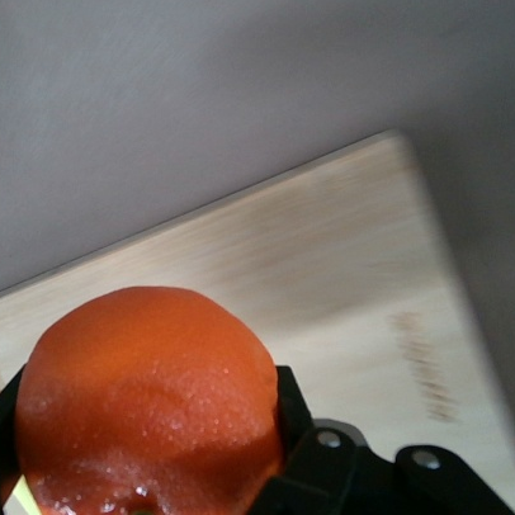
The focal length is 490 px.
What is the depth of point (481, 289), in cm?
24.0
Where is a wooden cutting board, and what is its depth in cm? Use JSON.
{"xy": [326, 255], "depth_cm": 23.6}
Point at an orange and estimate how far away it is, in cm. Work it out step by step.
Pixel: (146, 412)
Edges: (17, 400), (277, 400)
Apparent size = 277 - 17 = 260 px
Actual size ≈ 6.6 cm
Distance = focal length · actual size / apparent size = 490 · 6.6 / 260 = 12.4 cm
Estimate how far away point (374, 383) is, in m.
0.255
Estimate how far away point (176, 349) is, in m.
0.122
